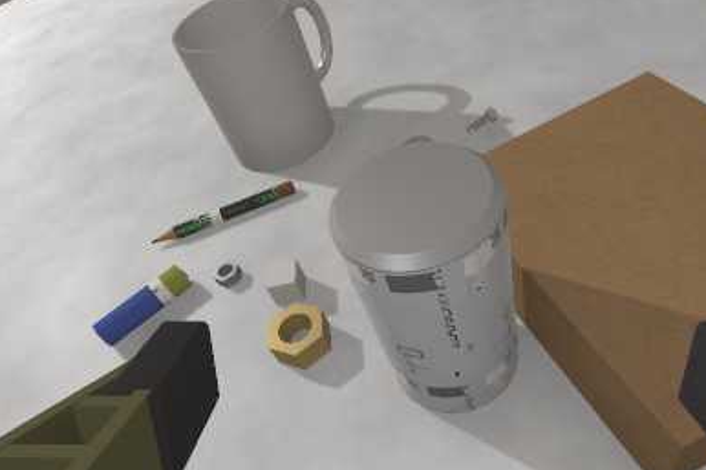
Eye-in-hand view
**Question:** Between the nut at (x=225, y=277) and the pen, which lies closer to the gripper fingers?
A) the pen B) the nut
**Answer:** B

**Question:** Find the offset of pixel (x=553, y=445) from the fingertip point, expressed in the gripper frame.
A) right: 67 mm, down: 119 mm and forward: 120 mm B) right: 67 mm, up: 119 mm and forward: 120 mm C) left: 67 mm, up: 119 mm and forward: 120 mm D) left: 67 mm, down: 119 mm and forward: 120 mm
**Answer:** A

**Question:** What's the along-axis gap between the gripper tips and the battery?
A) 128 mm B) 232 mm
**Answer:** B

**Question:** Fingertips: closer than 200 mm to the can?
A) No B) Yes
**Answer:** B

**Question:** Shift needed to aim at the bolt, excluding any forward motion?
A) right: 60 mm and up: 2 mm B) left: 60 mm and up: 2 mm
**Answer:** A

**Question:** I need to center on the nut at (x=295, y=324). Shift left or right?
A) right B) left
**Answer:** B

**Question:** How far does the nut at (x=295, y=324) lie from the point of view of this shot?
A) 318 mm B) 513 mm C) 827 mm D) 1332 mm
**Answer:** A

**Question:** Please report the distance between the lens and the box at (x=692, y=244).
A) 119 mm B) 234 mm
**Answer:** B

